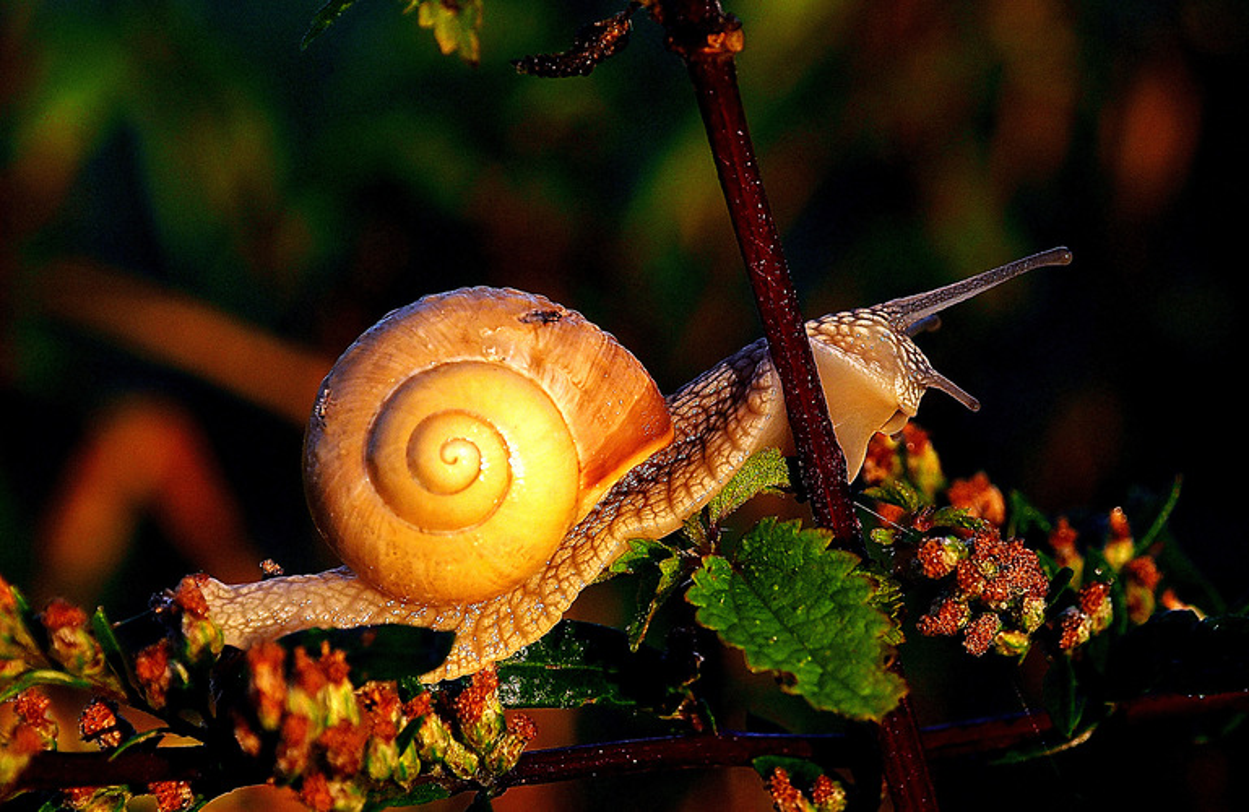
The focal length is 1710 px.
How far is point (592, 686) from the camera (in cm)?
10.7
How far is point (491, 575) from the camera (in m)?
0.116
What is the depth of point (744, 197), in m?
0.090
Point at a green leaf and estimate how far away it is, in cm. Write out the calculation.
Location: (803, 617)
Edges: (708, 556), (898, 699)
Size in the image = √((898 - 708)² + (699 - 556)²) = 238 px
Real size ≈ 1.3 cm
Distance = focal length · real size / size in the image = 1710 · 1.3 / 238 = 9.3 cm
